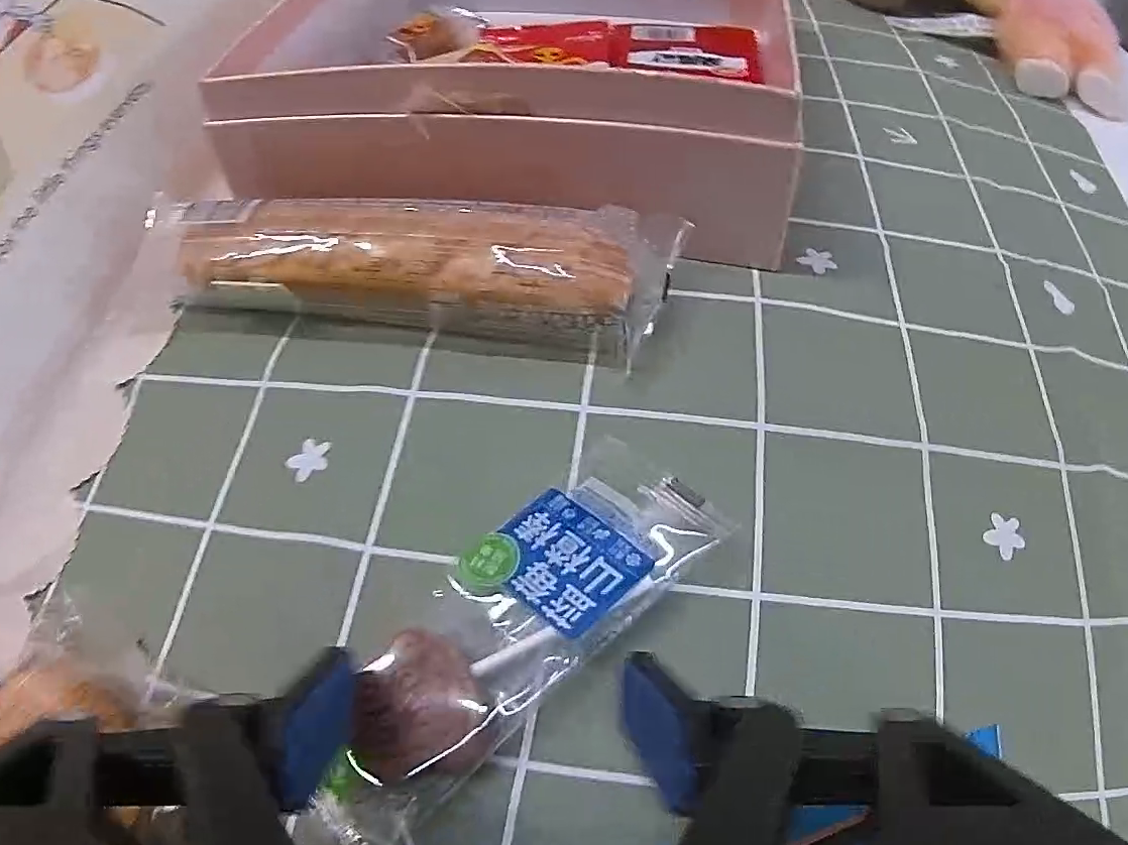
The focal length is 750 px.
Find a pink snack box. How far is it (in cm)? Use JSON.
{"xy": [506, 142], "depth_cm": 21.2}
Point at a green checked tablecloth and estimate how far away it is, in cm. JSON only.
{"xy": [930, 412], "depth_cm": 19.5}
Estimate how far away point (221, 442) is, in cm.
22.2
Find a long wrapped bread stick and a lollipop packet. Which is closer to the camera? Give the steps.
Long wrapped bread stick: pixel (406, 268), depth ~ 21.3 cm
Lollipop packet: pixel (548, 615), depth ~ 17.0 cm
Comparison: 17.0 < 21.3
Answer: lollipop packet
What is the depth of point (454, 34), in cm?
32.1
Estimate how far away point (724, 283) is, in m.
0.228
